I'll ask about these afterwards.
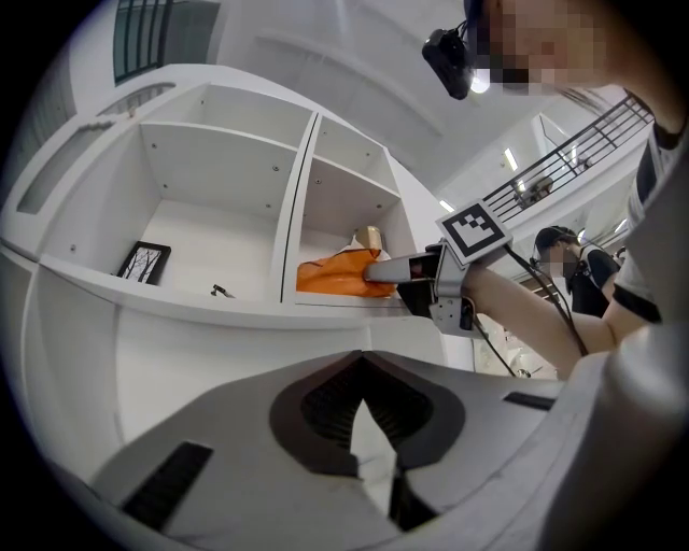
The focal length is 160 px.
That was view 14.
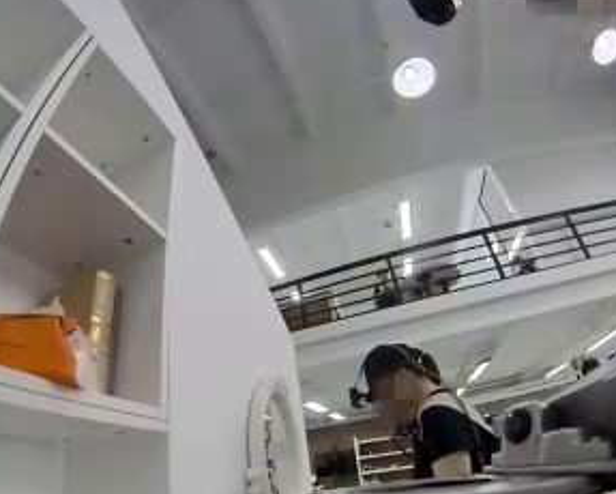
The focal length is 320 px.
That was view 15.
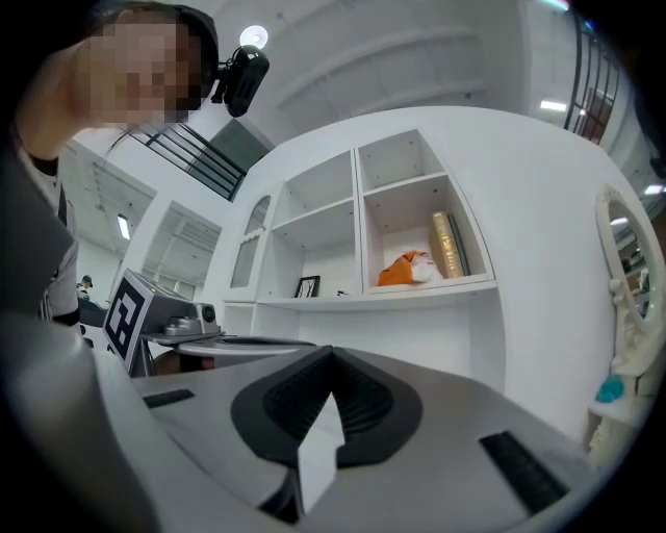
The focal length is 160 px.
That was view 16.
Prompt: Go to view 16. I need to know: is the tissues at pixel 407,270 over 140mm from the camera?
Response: Yes

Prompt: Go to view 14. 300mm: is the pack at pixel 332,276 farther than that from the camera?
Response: No

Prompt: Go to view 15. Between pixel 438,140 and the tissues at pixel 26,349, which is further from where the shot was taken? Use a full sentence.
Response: When the tissues at pixel 26,349 and pixel 438,140 are compared by camera distance, the farther is pixel 438,140.

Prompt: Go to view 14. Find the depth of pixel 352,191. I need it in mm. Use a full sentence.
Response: Along the camera's viewing axis, pixel 352,191 is 385mm out.

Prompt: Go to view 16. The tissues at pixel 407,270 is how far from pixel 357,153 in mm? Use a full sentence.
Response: The 3D distance between pixel 357,153 and the tissues at pixel 407,270 comes to 515mm.

